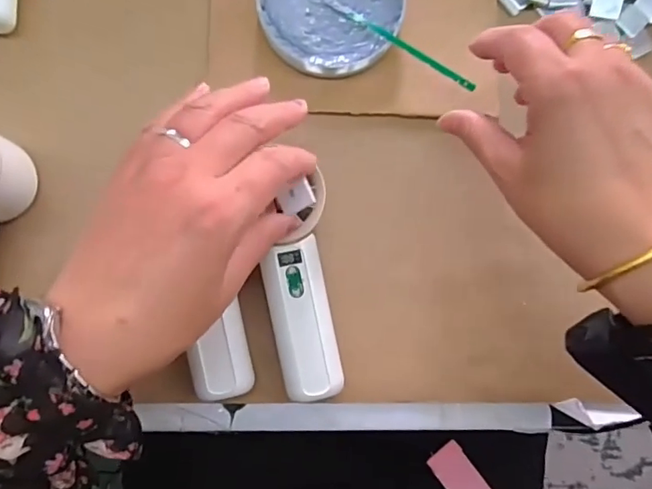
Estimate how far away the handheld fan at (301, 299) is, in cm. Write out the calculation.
Edge pixels: (295, 183), (318, 402)
Real size ≈ 13.6 cm
Size in pixels = √((318 − 295)² + (402 − 183)²) = 220 px
Focal length ≈ 510 px
Depth = focal length × real size / size in pixels = 510 × 13.6 / 220 = 31.5 cm
